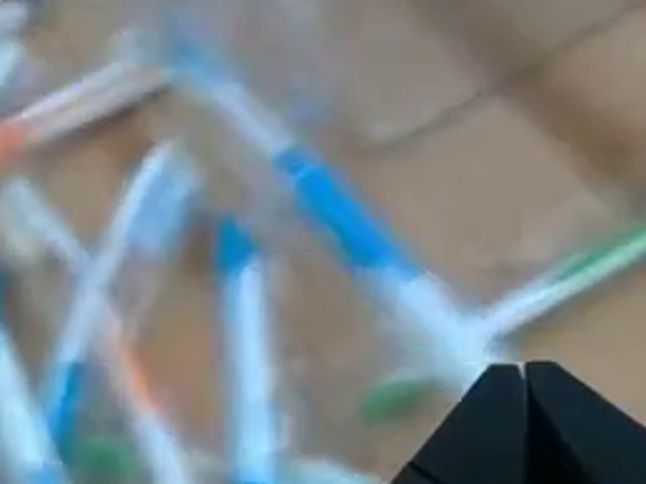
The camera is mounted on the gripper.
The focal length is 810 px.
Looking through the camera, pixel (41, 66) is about 300 mm away.
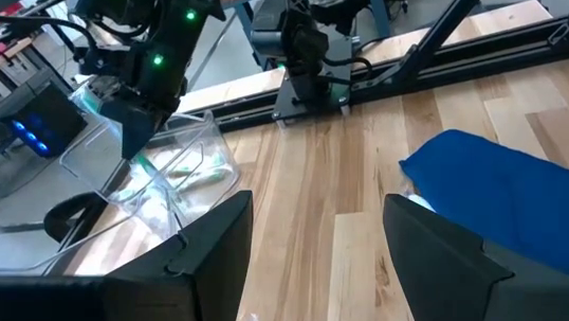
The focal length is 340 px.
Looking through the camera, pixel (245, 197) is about 104 mm away.
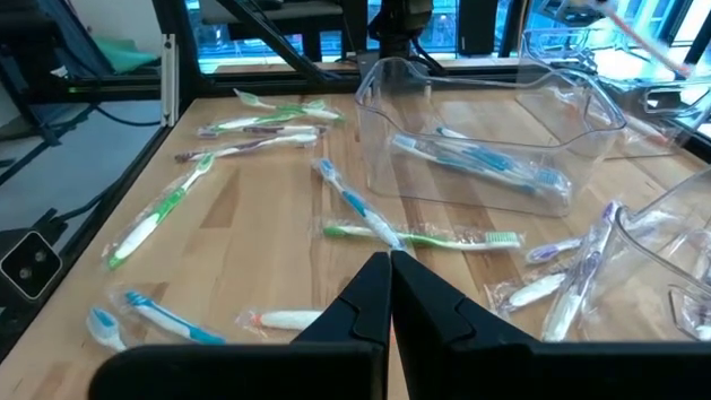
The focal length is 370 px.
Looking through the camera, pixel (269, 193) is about 415 mm away.
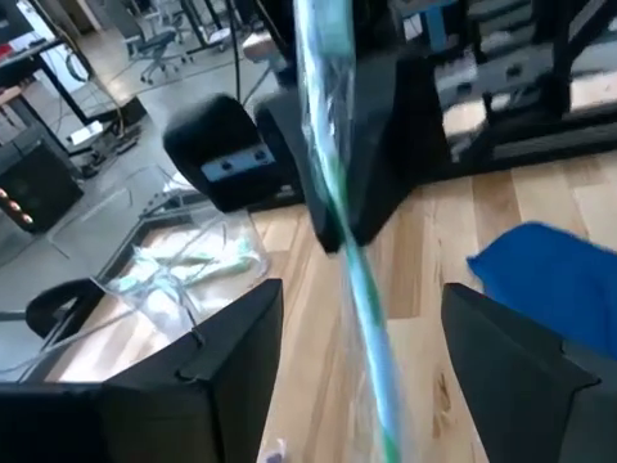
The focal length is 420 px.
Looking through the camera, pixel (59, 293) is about 559 mm away.
